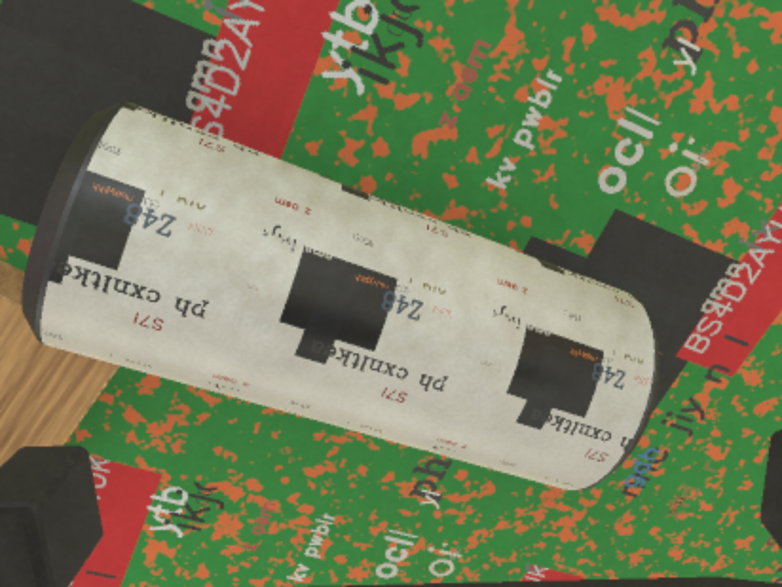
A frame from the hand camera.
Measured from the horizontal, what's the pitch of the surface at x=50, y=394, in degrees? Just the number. 0
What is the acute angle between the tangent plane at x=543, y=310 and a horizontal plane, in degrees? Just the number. 56
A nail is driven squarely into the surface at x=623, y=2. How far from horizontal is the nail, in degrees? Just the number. 90
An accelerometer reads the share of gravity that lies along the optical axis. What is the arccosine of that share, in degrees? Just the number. 28
